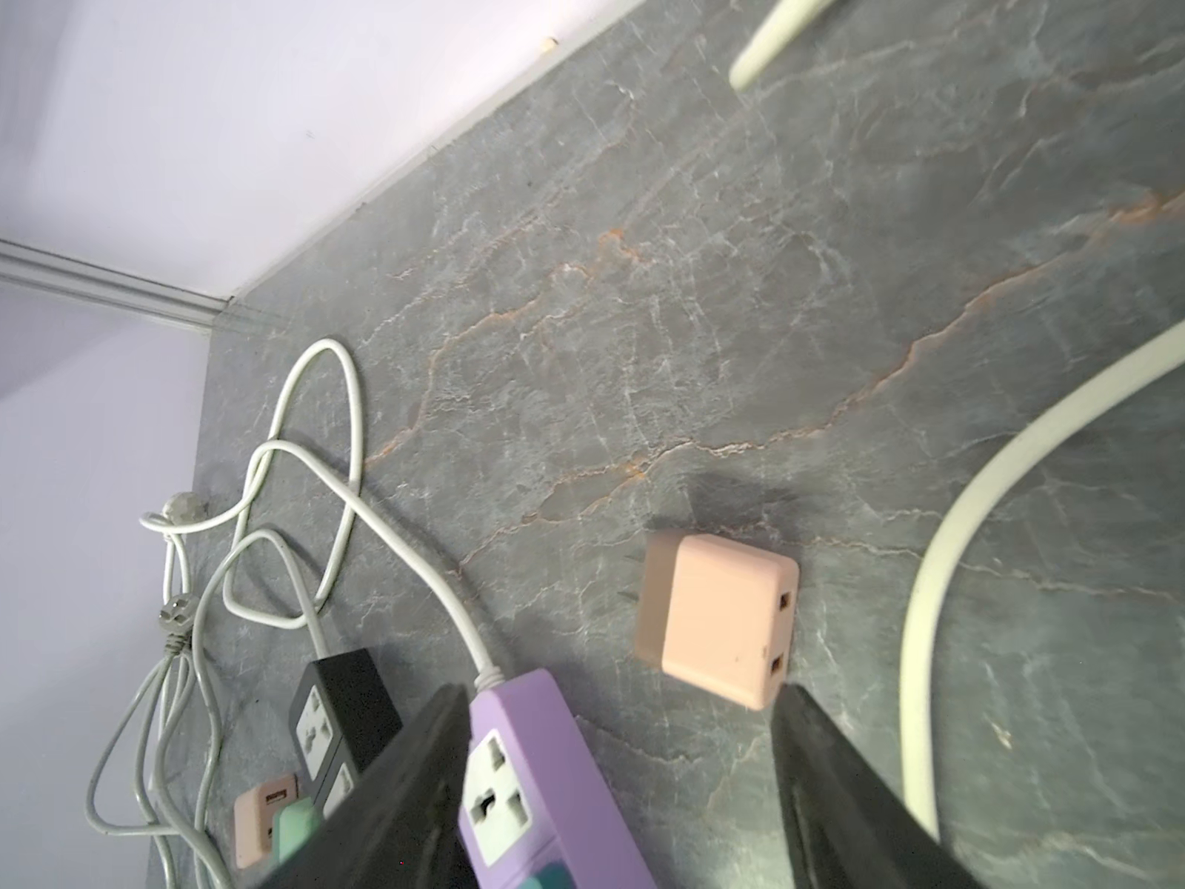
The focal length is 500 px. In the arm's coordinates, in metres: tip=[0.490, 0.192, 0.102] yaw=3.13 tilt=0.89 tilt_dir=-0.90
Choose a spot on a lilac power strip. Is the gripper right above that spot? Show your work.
Lilac power strip: pixel (539, 816)
Spot straight below the gripper: (748, 649)
Gap right in the image ≈ -0.077 m
Gap up in the image ≈ -0.061 m
Image right, in the arm's axes = (cos(yaw), sin(yaw)) = (cos(3.13), sin(3.13)) = (-1.000, 0.012)
Image up, in the arm's axes = (-sin(yaw), cos(yaw)) = (-0.012, -1.000)
Move = gap right * image right + gap up * image up = -0.077 * (-1.000, 0.012) + (-0.061) * (-0.012, -1.000) = (0.078, 0.060) m
Target = tip + move = (0.490, 0.192) + (0.078, 0.060) = (0.568, 0.252) m
Distance to move = sqrt(0.078^2 + 0.060^2) = 0.098 m
Lined up (within 0.02 m)? 0.098 >= 0.02, so no
